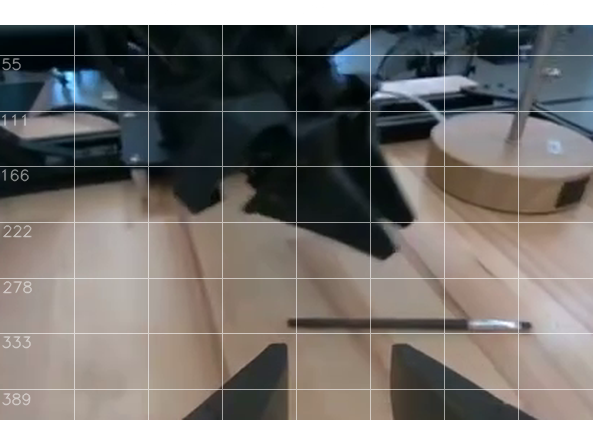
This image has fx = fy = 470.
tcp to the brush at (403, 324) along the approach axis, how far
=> 15.4 centimetres
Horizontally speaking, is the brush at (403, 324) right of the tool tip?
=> yes
